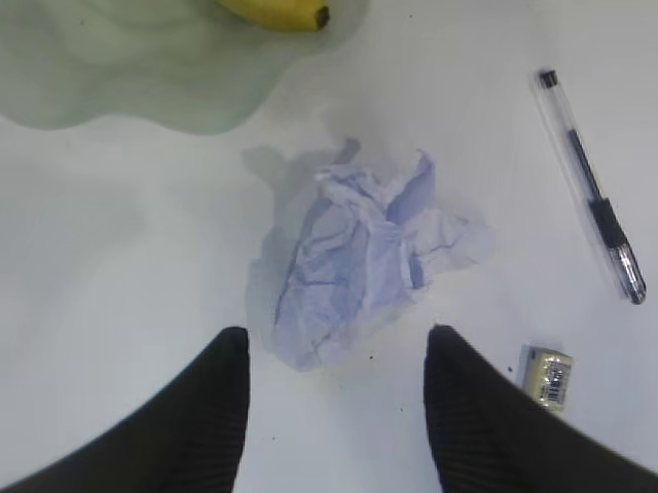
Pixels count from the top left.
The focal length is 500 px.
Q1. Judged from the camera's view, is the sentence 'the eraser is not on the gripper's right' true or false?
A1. false

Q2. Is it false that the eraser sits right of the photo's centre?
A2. no

